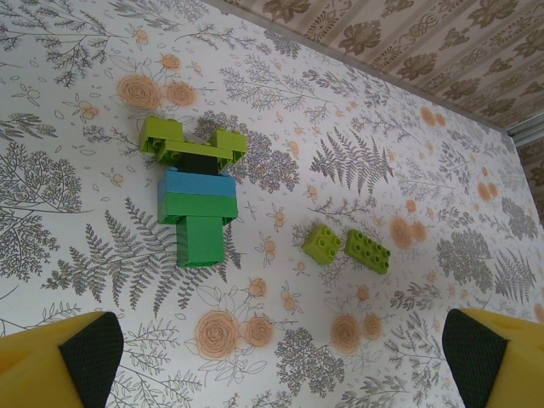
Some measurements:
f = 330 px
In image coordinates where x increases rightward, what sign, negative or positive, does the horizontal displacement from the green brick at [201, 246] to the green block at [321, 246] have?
positive
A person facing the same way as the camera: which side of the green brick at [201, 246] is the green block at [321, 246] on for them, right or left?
right
